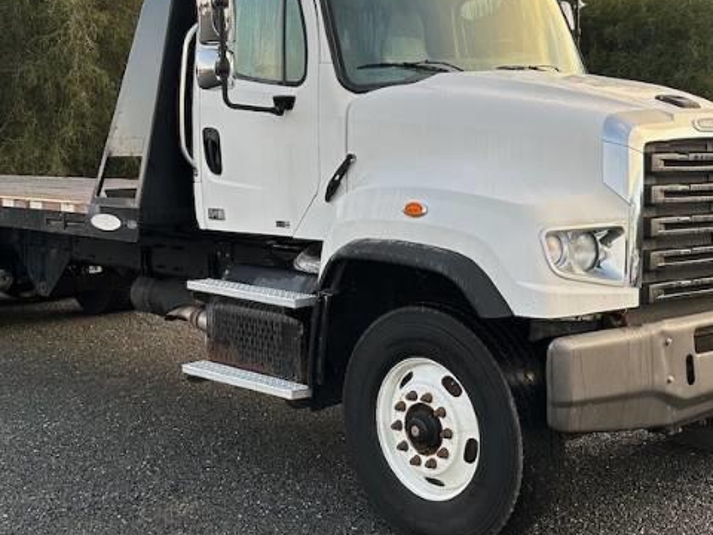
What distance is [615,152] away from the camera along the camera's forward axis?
3.69m

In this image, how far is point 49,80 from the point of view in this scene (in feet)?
57.6

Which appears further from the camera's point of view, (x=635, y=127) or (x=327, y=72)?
(x=327, y=72)

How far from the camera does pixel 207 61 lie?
189 inches

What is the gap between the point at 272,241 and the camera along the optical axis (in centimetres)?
510

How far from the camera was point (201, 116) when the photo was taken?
5203 millimetres

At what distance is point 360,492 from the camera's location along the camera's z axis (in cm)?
460

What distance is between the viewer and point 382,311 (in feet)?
14.5

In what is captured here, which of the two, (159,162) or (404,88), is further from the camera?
(159,162)

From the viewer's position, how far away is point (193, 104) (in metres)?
5.32

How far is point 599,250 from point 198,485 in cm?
217

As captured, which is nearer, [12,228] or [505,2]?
[505,2]

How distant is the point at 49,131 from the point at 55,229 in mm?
12378

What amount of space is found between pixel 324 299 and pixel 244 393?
7.19 ft

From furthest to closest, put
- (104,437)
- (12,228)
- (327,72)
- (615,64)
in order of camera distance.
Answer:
(615,64) → (12,228) → (104,437) → (327,72)

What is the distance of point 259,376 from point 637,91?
210 cm

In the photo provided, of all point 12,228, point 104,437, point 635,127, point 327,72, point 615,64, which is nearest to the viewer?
point 635,127

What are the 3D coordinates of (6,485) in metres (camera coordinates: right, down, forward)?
(-1.59, 0.98, 4.70)

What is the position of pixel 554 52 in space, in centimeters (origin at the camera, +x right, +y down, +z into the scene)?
(100, -108, 506)

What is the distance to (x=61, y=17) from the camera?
17.0m

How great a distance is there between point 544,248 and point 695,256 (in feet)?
2.49

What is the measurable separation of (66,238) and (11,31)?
12251 millimetres

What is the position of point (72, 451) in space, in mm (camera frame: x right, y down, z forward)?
(-1435, 919, 5205)
